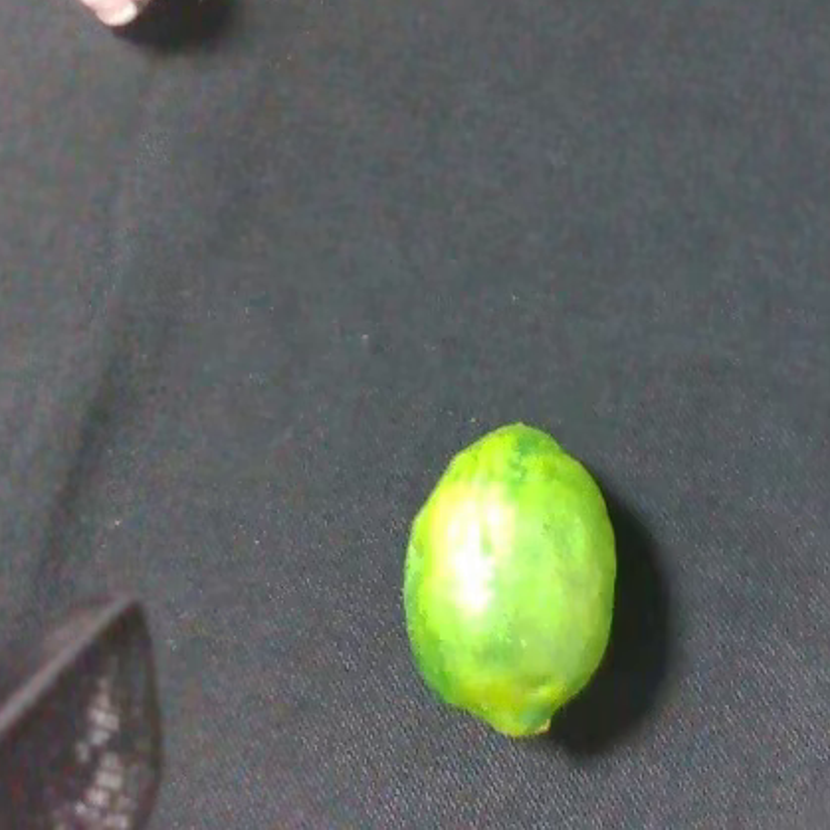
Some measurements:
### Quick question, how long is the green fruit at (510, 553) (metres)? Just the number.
0.090

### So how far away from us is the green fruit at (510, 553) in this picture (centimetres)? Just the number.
33.7

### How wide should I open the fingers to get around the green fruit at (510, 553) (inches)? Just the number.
2.4

